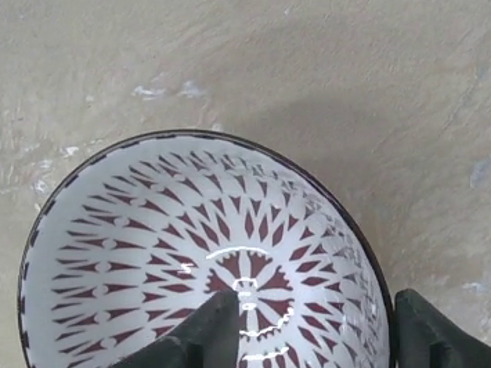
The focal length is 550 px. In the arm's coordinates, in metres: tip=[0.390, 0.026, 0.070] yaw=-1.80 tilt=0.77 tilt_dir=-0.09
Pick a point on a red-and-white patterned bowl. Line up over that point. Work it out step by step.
Red-and-white patterned bowl: pixel (174, 216)
Going straight down, the gripper lands at: (331, 276)
Error right in the image ≈ -0.052 m
Error up in the image ≈ 0.021 m
Image right, in the arm's axes = (cos(yaw), sin(yaw)) = (cos(-1.80), sin(-1.80)) = (-0.227, -0.974)
Image up, in the arm's axes = (-sin(yaw), cos(yaw)) = (0.974, -0.227)
Move = error right × image right + error up × image up = -0.052 × (-0.227, -0.974) + 0.021 × (0.974, -0.227) = (0.032, 0.046) m
Goal = tip + move = (0.390, 0.026) + (0.032, 0.046) = (0.422, 0.072) m
Distance to move = √(0.032² + 0.046²) = 0.056 m
Lined up before moving (within 0.02 m)? 0.056 ≥ 0.02, so no
